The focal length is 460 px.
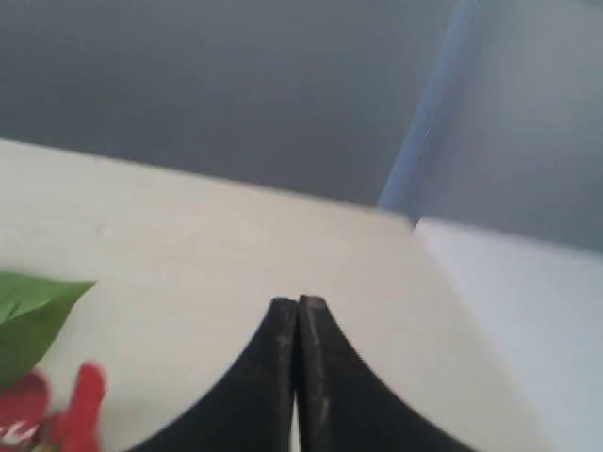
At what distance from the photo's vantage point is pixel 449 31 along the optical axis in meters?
0.970

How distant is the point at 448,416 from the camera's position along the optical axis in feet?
1.354

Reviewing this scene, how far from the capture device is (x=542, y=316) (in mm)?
595

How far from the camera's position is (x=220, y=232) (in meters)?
0.574

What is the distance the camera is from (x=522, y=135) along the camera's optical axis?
3.583ft

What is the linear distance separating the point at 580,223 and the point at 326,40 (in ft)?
2.723

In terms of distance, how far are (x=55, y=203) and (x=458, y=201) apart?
35.43 inches

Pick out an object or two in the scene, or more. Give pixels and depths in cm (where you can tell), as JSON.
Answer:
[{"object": "bloom", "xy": [57, 418], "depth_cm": 30.8}, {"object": "leaf", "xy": [33, 315]}]

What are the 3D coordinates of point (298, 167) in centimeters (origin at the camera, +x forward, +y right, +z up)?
(104.4, -0.5, 9.0)

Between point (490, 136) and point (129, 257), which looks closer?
point (129, 257)

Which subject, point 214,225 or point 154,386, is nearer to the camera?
point 154,386

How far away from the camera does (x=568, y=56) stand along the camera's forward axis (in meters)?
1.031

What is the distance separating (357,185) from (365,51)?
0.986 feet

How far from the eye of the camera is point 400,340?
48.5cm

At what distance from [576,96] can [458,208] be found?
361mm

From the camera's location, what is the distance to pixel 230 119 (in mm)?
966

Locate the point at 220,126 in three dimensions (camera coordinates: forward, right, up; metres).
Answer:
(0.969, -0.167, 0.168)

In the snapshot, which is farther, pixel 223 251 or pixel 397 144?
pixel 397 144
